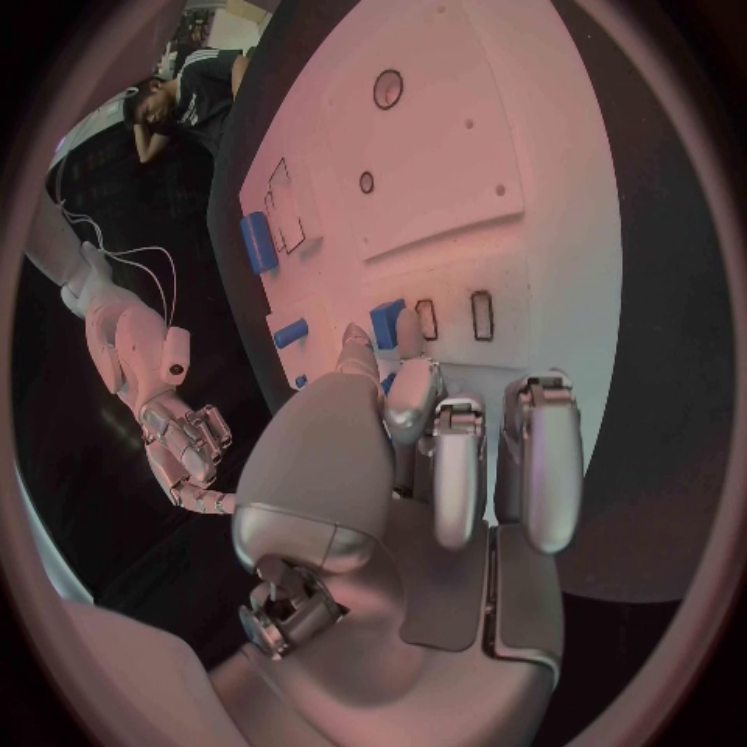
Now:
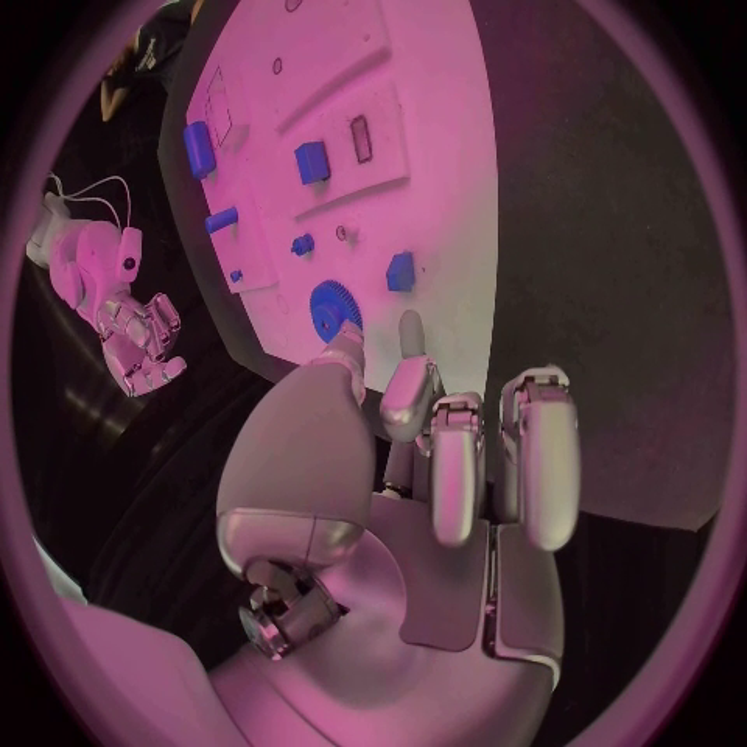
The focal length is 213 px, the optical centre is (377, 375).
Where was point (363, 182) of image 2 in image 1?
[477, 360]
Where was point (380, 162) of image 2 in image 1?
[502, 347]
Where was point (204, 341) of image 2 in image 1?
[247, 401]
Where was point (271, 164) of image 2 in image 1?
[355, 294]
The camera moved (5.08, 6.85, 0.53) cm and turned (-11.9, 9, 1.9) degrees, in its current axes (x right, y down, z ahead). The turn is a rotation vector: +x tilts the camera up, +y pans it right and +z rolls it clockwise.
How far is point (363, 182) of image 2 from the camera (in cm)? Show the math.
In image 1: (477, 360)
Lens distortion: too large to triangulate
Estimated depth ≈ 12.0 cm
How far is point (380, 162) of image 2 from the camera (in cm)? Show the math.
In image 1: (502, 347)
Lens distortion: too large to triangulate
Estimated depth ≈ 10.8 cm
